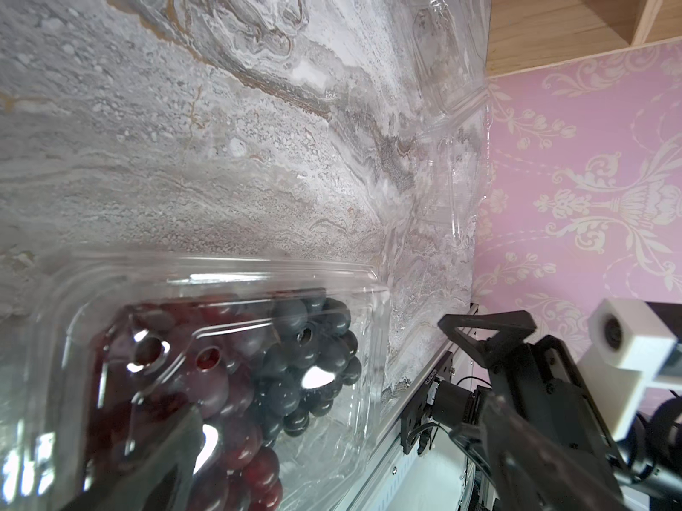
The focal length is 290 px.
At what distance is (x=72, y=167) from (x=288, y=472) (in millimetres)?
250

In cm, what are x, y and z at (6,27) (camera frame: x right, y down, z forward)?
(-11.6, -7.4, 9.9)

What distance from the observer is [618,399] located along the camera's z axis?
18.9 cm

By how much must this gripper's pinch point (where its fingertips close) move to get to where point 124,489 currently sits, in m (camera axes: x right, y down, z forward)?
(-0.048, -0.001, -0.032)

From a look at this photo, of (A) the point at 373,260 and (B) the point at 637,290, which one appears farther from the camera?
(B) the point at 637,290

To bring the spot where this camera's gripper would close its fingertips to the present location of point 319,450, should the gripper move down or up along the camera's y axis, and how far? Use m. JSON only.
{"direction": "down", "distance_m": 0.126}

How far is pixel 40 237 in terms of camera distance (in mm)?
113

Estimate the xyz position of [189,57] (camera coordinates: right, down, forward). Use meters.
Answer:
(-0.077, -0.094, 0.144)

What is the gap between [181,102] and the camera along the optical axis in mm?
145

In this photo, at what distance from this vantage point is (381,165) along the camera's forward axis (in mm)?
300

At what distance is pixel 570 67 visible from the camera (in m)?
0.538

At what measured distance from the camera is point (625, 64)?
49.5 cm

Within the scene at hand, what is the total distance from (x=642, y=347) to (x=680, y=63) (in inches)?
23.33

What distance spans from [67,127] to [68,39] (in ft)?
0.103

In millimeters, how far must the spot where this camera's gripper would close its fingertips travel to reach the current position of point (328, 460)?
242

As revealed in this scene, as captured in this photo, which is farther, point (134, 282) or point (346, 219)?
point (346, 219)

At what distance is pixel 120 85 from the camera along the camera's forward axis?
0.410 feet

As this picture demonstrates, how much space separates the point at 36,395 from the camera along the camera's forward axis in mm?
118

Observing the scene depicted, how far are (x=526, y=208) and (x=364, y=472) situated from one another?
58.3 centimetres

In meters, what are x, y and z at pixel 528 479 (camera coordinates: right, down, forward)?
(0.048, 0.054, 0.074)

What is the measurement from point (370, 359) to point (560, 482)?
10.87 inches

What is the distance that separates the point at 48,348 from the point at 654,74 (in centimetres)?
81.1

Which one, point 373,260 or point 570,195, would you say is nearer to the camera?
point 373,260

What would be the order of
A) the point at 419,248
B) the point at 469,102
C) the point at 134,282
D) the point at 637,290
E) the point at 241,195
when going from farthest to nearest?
the point at 637,290
the point at 469,102
the point at 419,248
the point at 241,195
the point at 134,282

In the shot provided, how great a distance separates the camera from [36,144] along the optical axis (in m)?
0.108

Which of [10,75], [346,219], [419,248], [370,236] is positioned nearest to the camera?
[10,75]

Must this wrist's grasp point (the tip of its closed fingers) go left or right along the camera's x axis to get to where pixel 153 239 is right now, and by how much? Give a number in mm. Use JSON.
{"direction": "left", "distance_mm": 94}
